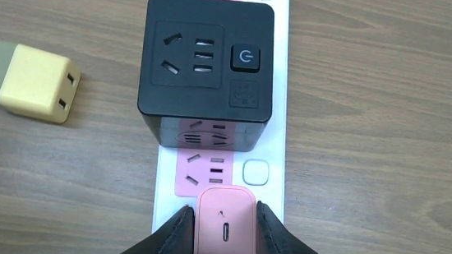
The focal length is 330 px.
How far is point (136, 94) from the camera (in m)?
0.229
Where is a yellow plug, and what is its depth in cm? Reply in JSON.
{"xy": [33, 82], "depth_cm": 19.8}
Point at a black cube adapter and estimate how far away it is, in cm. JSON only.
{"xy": [205, 89], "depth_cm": 14.2}
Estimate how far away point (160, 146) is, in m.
0.195
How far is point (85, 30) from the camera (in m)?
0.234
